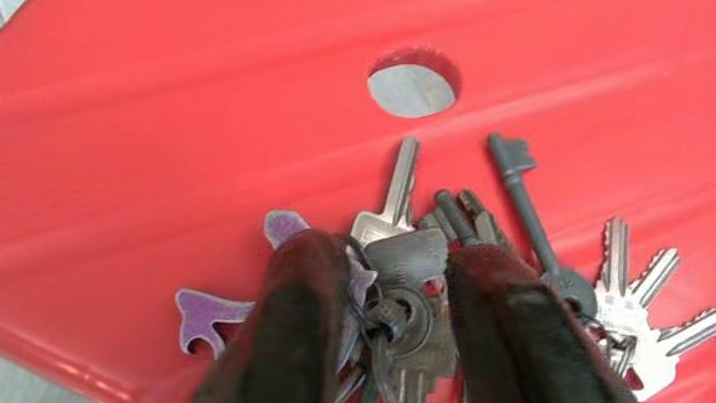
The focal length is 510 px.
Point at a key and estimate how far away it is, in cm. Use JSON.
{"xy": [511, 158], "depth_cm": 15.6}
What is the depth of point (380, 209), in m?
0.15
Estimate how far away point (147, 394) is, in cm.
12.6
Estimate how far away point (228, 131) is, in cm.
15.0
